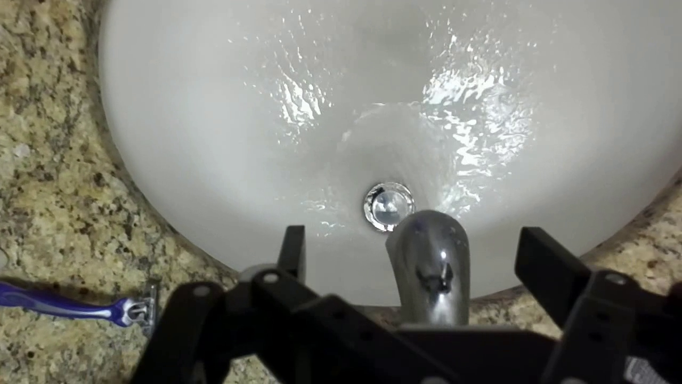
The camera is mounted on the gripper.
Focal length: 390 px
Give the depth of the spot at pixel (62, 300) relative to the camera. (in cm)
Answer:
24.8 centimetres
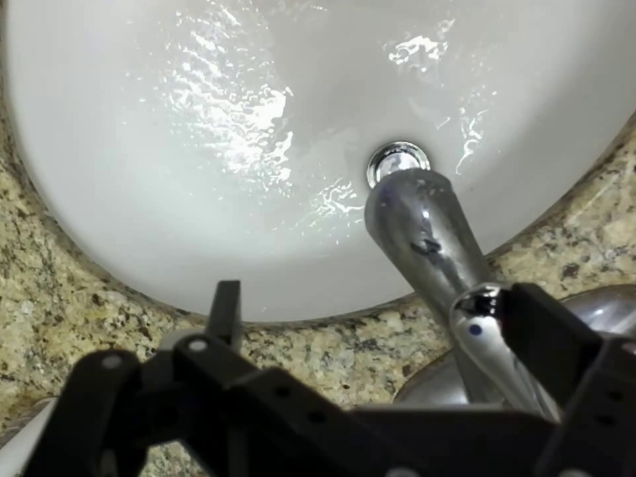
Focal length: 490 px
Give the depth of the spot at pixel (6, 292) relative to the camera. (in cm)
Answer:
32.2 centimetres
